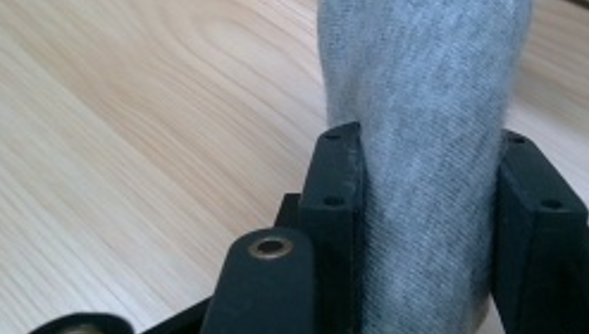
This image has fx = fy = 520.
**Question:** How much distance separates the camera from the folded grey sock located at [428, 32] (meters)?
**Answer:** 0.080 meters

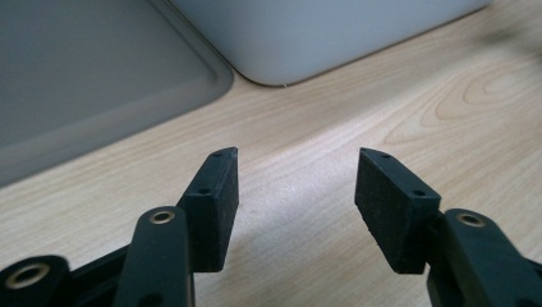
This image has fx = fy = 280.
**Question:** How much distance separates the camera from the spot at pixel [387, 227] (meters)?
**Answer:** 0.080 meters

